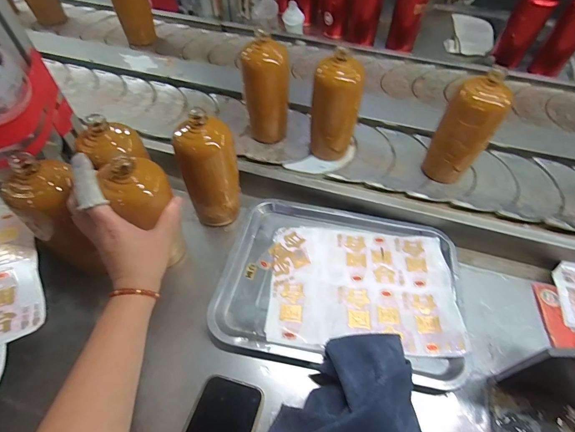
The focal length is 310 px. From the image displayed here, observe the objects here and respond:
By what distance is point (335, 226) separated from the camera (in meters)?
0.543

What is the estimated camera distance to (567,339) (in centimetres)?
42.6

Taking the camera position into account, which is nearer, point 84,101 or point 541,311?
point 541,311

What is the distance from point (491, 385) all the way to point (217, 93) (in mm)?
743

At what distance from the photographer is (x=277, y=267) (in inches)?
19.27

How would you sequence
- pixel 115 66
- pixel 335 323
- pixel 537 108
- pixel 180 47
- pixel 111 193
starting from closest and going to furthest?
pixel 111 193, pixel 335 323, pixel 537 108, pixel 115 66, pixel 180 47

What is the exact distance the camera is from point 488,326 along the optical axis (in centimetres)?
43.7

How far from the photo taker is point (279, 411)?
35.4 centimetres

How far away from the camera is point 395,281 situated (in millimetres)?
478

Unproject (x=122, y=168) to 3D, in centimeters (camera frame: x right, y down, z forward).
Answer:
(-18.5, -5.1, 36.5)

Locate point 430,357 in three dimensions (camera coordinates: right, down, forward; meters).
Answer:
(0.193, 0.191, 0.403)

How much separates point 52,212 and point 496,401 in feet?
1.949

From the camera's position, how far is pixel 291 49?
88.6 cm

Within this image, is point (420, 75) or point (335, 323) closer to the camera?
point (335, 323)

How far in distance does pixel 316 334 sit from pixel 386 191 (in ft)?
0.934

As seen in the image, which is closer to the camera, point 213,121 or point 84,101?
point 213,121

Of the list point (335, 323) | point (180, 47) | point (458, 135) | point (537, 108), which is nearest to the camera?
point (335, 323)

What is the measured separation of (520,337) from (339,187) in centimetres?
35.6

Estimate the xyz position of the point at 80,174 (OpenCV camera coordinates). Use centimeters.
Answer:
(-22.0, -4.3, 34.8)

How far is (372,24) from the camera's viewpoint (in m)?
0.929

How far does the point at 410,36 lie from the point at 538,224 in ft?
2.106

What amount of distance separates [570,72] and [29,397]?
53.39 inches

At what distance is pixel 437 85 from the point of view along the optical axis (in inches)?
30.64
